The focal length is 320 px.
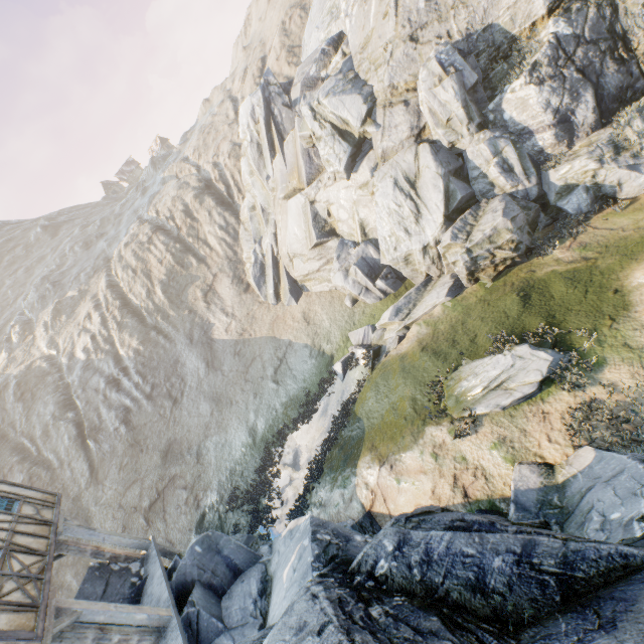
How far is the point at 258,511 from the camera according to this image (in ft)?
58.9

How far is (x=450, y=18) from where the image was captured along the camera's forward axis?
14.8 metres

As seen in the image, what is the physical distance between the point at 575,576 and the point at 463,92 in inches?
670

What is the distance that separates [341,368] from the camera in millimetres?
18938

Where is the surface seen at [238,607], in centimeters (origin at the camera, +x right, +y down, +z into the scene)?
(-238, 818, 923)

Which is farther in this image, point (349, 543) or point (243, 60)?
point (243, 60)

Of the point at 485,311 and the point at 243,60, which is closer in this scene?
the point at 485,311

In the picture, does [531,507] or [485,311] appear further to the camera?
[485,311]

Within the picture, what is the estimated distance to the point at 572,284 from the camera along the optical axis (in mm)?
11188

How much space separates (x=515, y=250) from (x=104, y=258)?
5311 centimetres

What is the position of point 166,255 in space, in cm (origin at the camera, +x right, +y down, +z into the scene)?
(-1780, -766, 3688)

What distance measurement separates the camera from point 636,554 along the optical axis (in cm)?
393

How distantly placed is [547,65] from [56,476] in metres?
43.0

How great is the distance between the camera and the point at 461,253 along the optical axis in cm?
1397

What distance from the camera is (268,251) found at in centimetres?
2803

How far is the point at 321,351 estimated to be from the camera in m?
21.4

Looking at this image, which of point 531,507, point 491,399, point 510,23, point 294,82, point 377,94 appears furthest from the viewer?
point 294,82

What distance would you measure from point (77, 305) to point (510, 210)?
167 feet

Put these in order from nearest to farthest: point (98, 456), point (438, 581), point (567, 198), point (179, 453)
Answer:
point (438, 581)
point (567, 198)
point (179, 453)
point (98, 456)

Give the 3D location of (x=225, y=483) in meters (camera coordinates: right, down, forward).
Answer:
(-6.19, 10.41, 20.75)

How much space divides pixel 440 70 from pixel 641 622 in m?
18.1

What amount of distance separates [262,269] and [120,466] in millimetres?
20004

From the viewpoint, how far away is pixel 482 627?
4.03 metres
